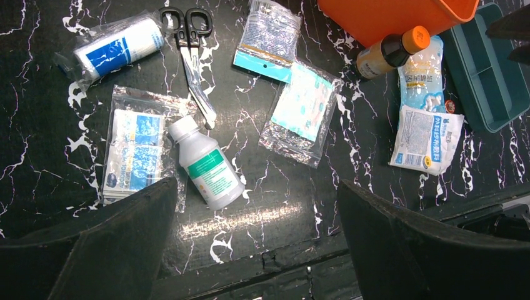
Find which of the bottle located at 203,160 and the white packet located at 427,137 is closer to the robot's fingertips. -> The bottle
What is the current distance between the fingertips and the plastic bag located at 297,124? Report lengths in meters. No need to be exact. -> 0.22 meters
